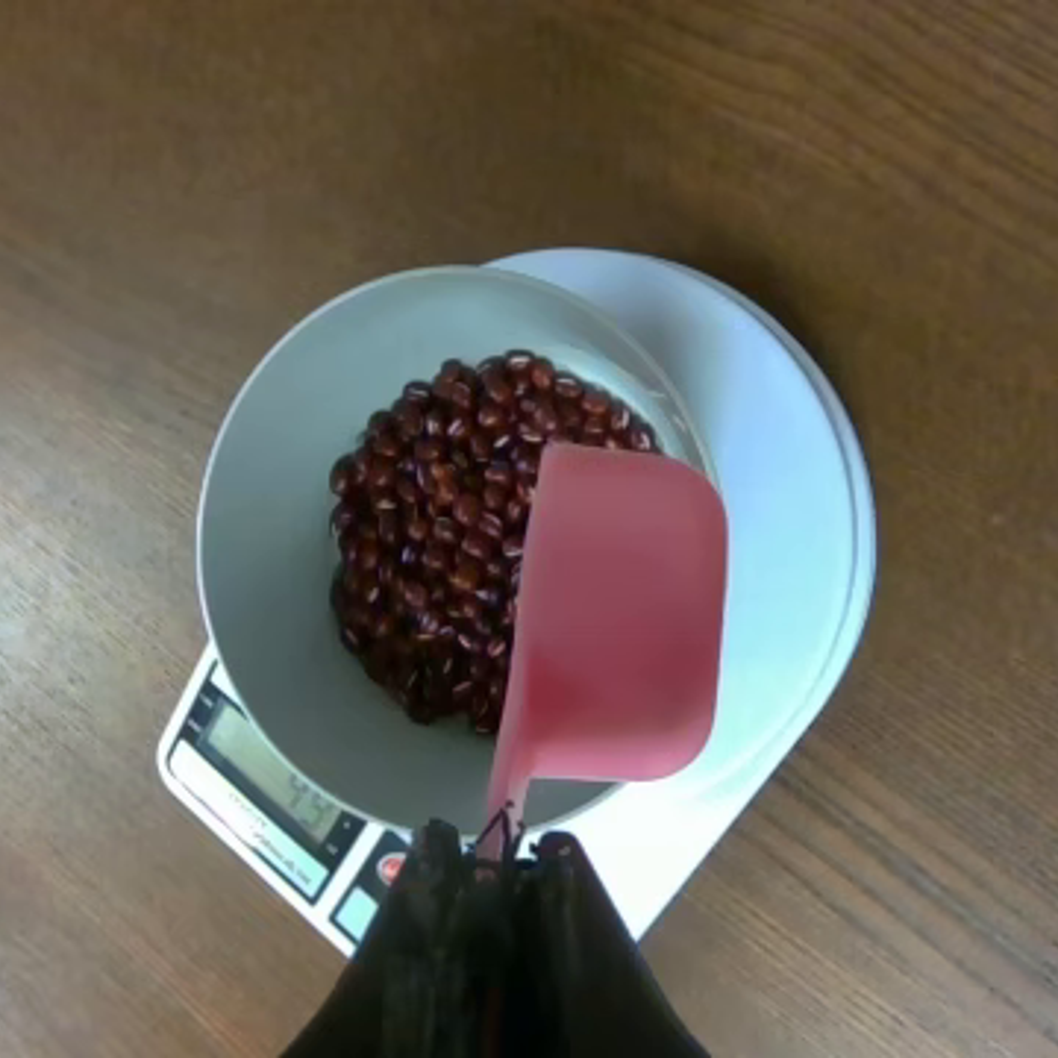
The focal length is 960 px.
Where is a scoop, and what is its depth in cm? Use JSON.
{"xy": [612, 689], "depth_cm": 11.5}
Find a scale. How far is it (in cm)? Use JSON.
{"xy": [324, 853], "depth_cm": 28.9}
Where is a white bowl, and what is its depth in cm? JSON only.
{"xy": [401, 768], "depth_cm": 22.4}
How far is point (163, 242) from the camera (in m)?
0.324
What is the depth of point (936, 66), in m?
0.245
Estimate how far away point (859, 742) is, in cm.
25.5
